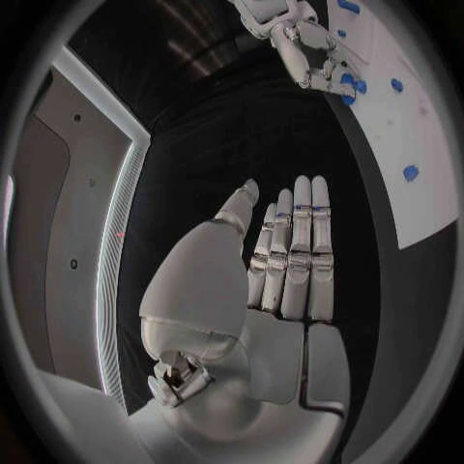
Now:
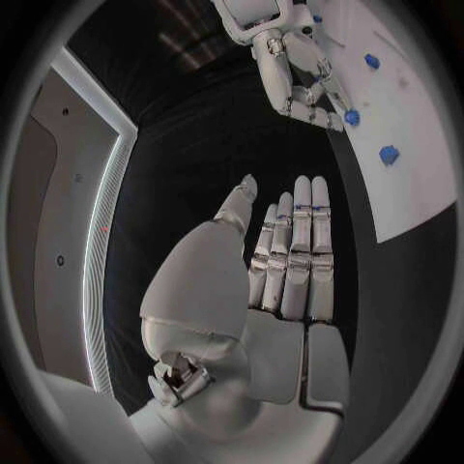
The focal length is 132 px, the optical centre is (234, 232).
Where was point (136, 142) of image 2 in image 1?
[149, 149]
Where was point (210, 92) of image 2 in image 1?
[222, 98]
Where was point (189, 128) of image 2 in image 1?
[203, 134]
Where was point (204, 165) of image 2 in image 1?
[220, 172]
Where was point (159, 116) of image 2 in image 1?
[172, 123]
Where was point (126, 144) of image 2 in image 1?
[139, 150]
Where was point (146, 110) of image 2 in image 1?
[159, 117]
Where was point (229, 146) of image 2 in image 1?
[244, 152]
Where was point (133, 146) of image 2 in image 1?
[147, 153]
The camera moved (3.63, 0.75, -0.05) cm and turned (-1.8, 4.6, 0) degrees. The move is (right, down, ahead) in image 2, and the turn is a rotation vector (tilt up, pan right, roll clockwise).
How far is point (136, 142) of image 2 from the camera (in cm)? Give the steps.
Same point in image 1: (149, 149)
Lens distortion: too large to triangulate
Estimated depth ≈ 125.4 cm
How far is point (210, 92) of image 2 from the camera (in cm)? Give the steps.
Same point in image 1: (222, 98)
Lens distortion: too large to triangulate
Estimated depth ≈ 109.9 cm
